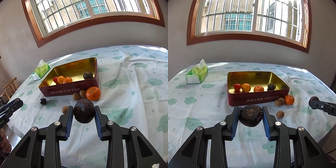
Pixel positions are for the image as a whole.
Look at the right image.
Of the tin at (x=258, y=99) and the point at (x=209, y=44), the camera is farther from the point at (x=209, y=44).
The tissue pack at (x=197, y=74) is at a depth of 32.6 centimetres.
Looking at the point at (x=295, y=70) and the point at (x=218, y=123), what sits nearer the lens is the point at (x=218, y=123).
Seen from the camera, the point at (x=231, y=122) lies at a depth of 7.8 centimetres.
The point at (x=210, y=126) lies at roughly 17.1 centimetres from the camera.
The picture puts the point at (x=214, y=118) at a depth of 19.7 centimetres.
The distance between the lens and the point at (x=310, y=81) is 53.8 centimetres.
